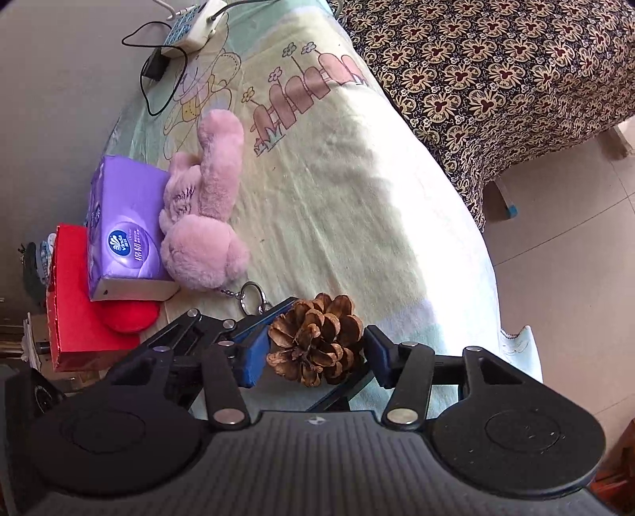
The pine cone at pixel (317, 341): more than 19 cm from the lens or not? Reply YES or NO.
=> NO
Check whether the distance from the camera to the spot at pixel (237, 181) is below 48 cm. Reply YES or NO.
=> YES
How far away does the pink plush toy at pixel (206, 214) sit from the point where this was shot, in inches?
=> 8.2 in
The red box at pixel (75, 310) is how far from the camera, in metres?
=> 0.288 m
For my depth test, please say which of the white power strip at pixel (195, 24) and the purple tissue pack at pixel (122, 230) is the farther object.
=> The white power strip
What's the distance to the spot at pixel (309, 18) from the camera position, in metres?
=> 0.221 m
